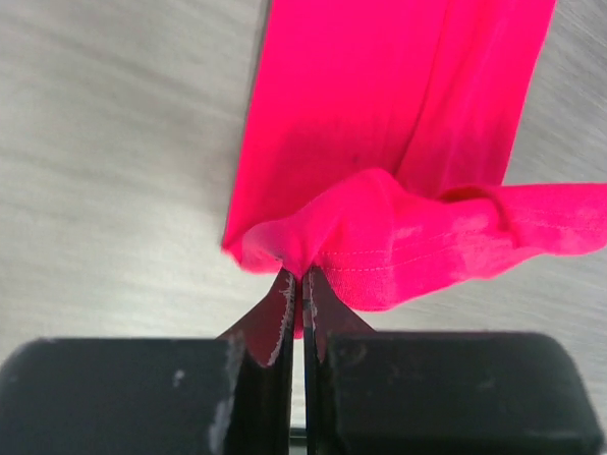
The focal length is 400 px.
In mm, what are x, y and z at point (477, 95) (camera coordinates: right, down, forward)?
(132, -100, 298)

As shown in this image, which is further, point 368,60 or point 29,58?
point 368,60

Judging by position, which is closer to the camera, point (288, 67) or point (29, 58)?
point (29, 58)

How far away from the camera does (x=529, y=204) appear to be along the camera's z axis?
19.9 cm

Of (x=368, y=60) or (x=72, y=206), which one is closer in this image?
(x=72, y=206)

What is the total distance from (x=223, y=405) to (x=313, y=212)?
131 mm

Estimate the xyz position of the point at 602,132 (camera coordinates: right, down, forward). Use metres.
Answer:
(0.284, -0.090, 0.368)

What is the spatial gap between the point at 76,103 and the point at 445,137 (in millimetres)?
241

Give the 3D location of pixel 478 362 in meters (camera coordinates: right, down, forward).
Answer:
(0.014, 0.011, 0.032)

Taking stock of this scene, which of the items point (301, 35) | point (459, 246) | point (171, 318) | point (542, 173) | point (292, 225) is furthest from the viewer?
point (542, 173)

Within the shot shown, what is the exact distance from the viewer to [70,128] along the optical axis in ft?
0.733

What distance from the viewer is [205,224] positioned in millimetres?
265

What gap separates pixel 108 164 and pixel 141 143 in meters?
0.022

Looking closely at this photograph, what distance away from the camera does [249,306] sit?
294 millimetres

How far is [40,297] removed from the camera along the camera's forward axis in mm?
244

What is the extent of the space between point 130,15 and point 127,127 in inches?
2.38

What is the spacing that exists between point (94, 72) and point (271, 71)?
0.100 m

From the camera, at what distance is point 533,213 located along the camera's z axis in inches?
7.81

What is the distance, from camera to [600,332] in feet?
1.515

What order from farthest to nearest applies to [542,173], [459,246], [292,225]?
[542,173], [459,246], [292,225]

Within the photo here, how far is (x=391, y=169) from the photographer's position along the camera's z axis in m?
0.293

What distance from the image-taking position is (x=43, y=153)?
0.222 metres

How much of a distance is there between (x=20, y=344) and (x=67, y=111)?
0.146 meters
